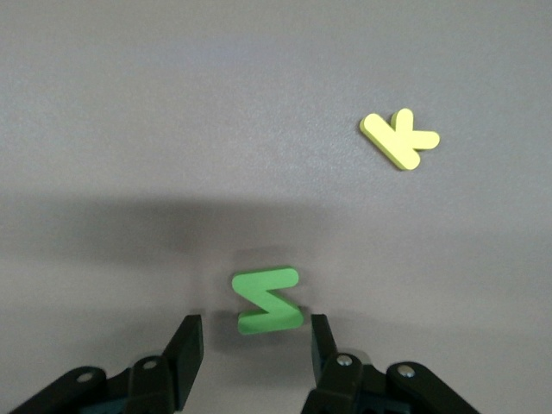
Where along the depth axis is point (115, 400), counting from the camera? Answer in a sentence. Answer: The z-distance from the camera to point (115, 400) is 103 mm.
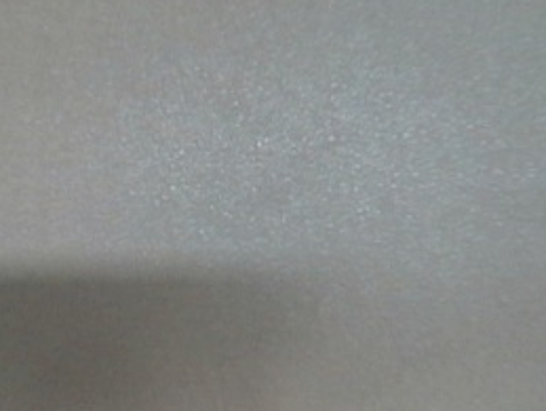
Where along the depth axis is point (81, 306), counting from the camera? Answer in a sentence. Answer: The z-distance from the camera to point (81, 306) is 158 mm.
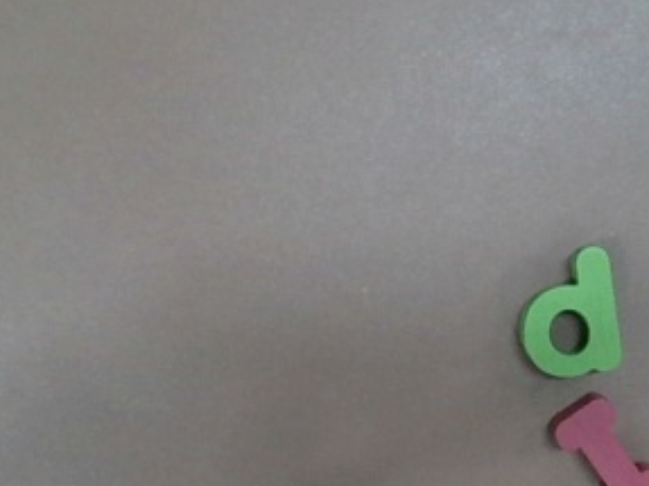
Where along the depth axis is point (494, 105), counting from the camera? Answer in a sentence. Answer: The z-distance from the camera to point (494, 105) is 224 mm.
